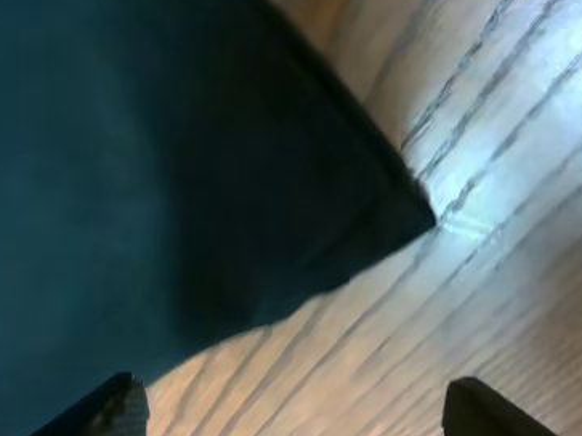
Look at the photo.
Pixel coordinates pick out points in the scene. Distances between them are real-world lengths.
[request] Please determine how far apart point (236, 249) and point (20, 242) are. Round it. Answer in a sentence.
[reply] The direct distance between point (236, 249) and point (20, 242) works out to 6cm.
[request] Point (20, 242) — depth? Round it. Answer in a sentence.
[reply] Looking through the camera, point (20, 242) is about 13cm away.
[request] Please report the distance between the lens and point (218, 148). Round it. Answer in a sentence.
[reply] From where the picture was taken, point (218, 148) is about 11cm away.
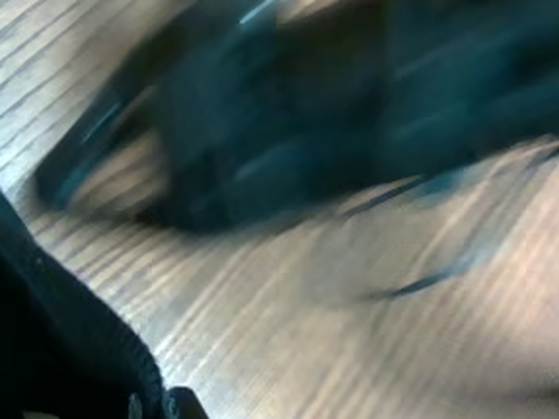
[request] Please determine how far apart point (437, 135) and point (474, 114) are. Round it. Answer in a sentence.
[reply] The direct distance between point (437, 135) and point (474, 114) works out to 1cm.
[request] Point (474, 114) — depth? Round it. Answer in a sentence.
[reply] Looking through the camera, point (474, 114) is about 17cm away.
[request] Please report the distance between the lens and point (378, 139). Round it. Answer in a sentence.
[reply] From where the picture was taken, point (378, 139) is about 18cm away.
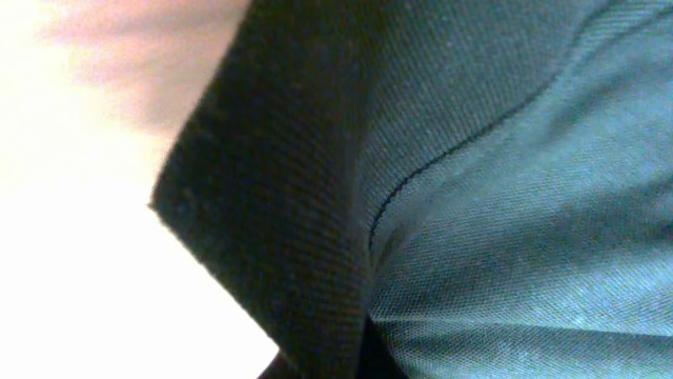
[request] Please determine how far apart point (260, 295) and point (63, 262) are. Round it. Answer in a sentence.
[reply] The direct distance between point (260, 295) and point (63, 262) works out to 11cm.
[request] Point (260, 295) — depth? Round it. Answer in a sentence.
[reply] Looking through the camera, point (260, 295) is about 5cm away.
[request] Please report the distance between the lens and point (482, 190). Round it. Answer in a sentence.
[reply] From where the picture was taken, point (482, 190) is about 9cm away.
